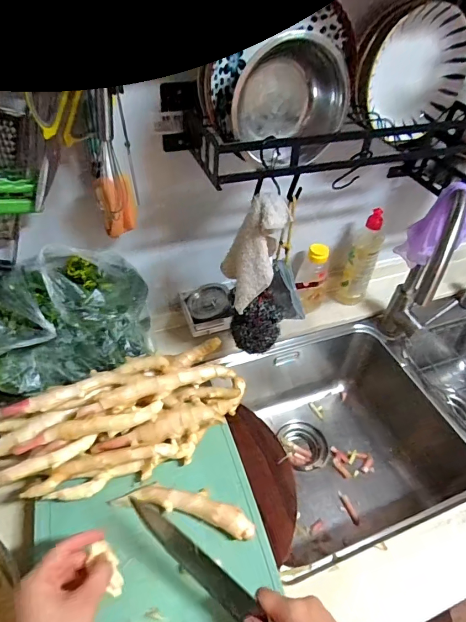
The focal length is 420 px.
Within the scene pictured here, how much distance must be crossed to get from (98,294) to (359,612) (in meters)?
0.553

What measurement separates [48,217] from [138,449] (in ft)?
1.174

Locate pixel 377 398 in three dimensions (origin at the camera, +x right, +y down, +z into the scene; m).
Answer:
(0.321, 0.194, 0.918)

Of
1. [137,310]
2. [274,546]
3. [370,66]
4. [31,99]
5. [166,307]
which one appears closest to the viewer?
[31,99]

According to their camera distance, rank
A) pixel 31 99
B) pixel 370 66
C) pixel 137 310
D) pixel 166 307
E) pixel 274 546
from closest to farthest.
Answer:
pixel 31 99 → pixel 274 546 → pixel 370 66 → pixel 137 310 → pixel 166 307

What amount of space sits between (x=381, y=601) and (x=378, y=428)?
16.11 inches

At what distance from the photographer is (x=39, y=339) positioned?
1.941 feet

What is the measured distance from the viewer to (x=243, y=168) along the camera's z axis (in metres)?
0.511

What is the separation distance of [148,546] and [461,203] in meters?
0.608

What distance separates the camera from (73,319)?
2.057 feet

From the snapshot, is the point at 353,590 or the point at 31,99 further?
the point at 353,590

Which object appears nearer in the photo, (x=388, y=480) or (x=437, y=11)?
(x=437, y=11)

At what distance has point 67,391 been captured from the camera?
21.05 inches

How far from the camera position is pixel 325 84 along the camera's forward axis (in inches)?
20.07

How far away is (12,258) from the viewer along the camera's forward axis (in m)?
0.621

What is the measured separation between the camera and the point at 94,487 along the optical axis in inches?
20.64

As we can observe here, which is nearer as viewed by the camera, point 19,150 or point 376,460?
point 19,150

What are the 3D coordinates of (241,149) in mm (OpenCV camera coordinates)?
(10, -193, 497)

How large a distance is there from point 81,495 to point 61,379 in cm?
17.5

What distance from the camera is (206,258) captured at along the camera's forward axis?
2.633 ft

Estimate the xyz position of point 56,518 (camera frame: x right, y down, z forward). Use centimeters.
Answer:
(-22.0, 25.9, 51.7)

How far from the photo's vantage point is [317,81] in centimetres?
51.3

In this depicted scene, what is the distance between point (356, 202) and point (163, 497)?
63.8cm
